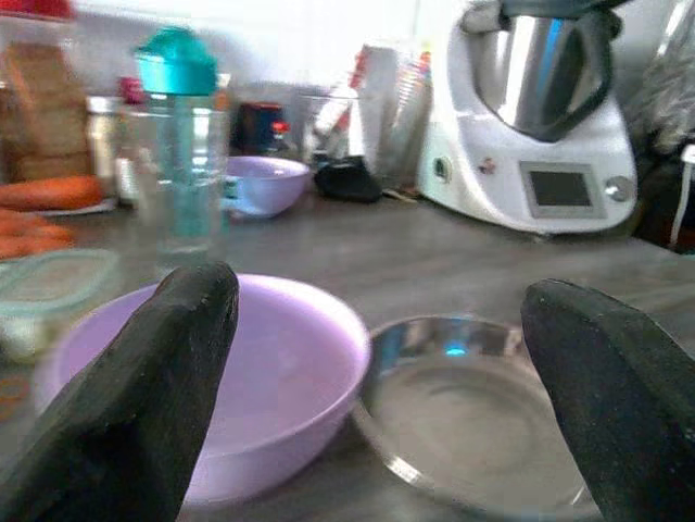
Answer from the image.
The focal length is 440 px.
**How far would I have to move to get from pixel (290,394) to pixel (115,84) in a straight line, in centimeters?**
59.7 cm

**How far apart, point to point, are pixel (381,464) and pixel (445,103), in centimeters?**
51.2 cm

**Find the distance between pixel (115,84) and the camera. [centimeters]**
63.9 cm

